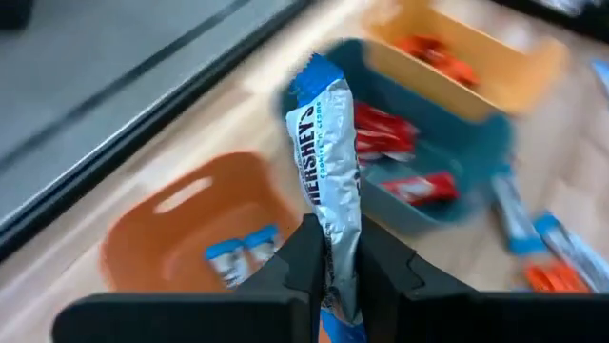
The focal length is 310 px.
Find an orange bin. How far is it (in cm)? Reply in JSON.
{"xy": [223, 201], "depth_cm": 29.8}
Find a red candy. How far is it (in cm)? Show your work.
Position in the image: (420, 190)
Opposite edges: (418, 177), (423, 203)
Span in the image = sqrt((423 - 418)^2 + (203 - 177)^2) = 26 px
Actual span ≈ 2.7 cm
Depth = focal length * actual span / span in the image = 310 * 2.7 / 26 = 32.2 cm
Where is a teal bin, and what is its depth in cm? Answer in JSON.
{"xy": [461, 148], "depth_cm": 33.8}
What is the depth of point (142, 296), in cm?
3.6
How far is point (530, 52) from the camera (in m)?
0.36
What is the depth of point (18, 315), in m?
0.27
